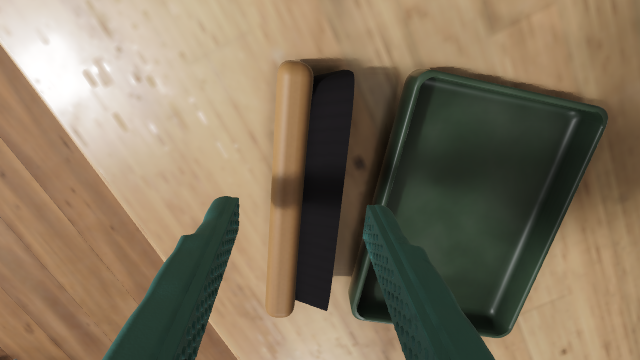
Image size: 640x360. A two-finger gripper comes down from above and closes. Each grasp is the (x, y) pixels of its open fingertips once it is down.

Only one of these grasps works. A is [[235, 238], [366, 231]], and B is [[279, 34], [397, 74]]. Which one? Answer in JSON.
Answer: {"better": "A", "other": "slips"}

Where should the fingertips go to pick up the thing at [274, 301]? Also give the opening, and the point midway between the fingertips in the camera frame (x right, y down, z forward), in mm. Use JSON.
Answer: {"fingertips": [[255, 184], [354, 190]], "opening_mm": 61, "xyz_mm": [-9, 5, 221]}

